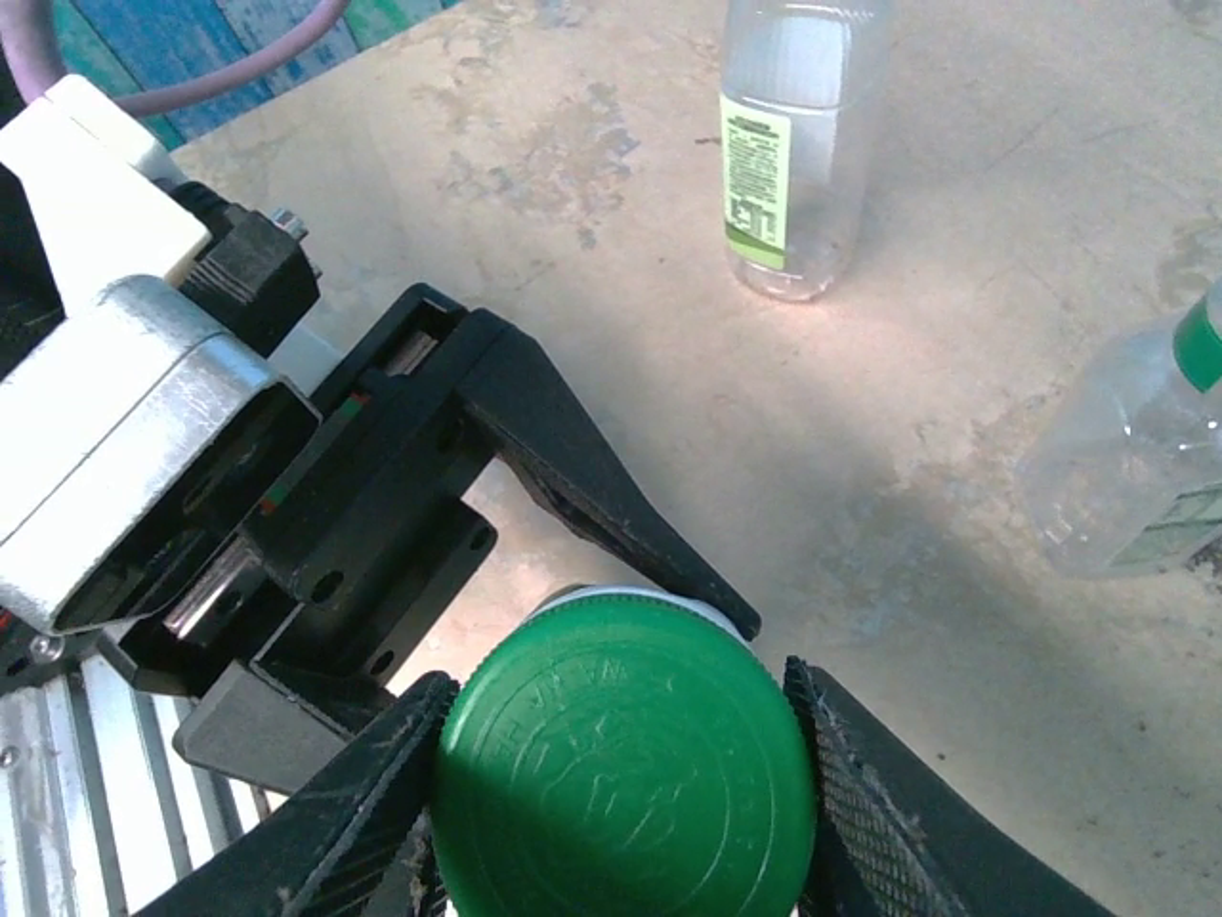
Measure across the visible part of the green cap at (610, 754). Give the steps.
Real size ≈ 3.8 cm
Edge pixels: (440, 754), (806, 754)
Size in pixels = 806 − 440 = 366 px
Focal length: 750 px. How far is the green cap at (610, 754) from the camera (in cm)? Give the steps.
Distance from the camera = focal length × real size ÷ size in pixels = 750 × 3.8 ÷ 366 = 7.8 cm
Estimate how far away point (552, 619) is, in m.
0.081
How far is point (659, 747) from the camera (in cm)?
7.6
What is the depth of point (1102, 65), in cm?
43.2
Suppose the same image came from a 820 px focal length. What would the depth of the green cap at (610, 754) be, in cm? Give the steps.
Distance from the camera = focal length × real size ÷ size in pixels = 820 × 3.8 ÷ 366 = 8.5 cm
